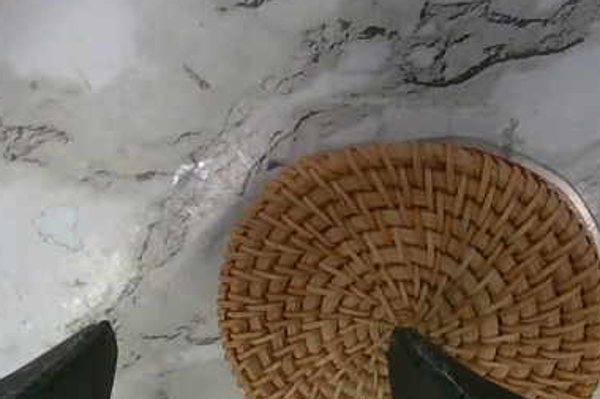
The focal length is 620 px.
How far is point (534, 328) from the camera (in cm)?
15.2
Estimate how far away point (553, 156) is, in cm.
14.6
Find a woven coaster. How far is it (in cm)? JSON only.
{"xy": [446, 242], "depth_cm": 14.9}
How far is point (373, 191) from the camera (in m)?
0.150
